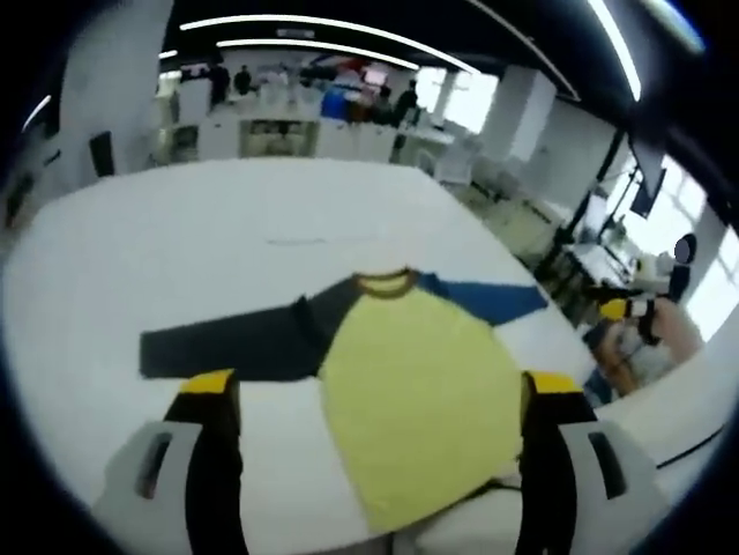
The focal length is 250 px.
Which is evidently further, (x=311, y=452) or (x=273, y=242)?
(x=273, y=242)

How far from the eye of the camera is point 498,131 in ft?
11.173

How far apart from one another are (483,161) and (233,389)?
12.424 feet

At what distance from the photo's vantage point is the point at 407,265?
57.0 cm

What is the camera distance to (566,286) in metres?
1.352

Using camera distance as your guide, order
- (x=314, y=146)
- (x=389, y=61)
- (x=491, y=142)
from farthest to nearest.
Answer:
(x=389, y=61)
(x=491, y=142)
(x=314, y=146)

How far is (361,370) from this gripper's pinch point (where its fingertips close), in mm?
246

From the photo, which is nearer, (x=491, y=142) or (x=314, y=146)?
(x=314, y=146)

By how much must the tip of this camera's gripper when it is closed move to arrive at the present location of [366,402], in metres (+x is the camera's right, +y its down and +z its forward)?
(-0.015, 0.136, 0.187)

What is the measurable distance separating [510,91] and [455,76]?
308.3 cm

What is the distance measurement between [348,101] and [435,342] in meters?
2.438

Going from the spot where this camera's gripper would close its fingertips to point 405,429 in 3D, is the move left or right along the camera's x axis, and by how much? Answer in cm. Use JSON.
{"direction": "right", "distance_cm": 4.0}

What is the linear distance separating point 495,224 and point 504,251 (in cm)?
259.5

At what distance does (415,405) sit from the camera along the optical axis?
32.3 cm

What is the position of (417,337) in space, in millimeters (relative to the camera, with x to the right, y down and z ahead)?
(68, 117, 420)

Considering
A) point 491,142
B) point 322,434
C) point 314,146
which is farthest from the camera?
point 491,142

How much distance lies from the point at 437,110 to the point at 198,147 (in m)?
6.343

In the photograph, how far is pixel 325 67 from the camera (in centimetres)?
422.1

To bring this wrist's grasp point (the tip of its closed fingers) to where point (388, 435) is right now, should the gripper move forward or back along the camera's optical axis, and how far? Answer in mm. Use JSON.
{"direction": "forward", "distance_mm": 156}

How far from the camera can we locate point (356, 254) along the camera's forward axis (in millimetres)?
553

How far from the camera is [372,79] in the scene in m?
3.949

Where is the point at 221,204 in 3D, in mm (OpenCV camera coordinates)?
(-450, -190, 576)

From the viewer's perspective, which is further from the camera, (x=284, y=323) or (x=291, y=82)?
(x=291, y=82)

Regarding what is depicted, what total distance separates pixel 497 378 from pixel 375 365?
230 mm

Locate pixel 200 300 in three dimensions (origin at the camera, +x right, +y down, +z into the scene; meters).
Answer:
(-0.319, 0.052, 0.351)

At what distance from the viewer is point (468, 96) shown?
478.4 cm

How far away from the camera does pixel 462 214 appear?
89.8 cm
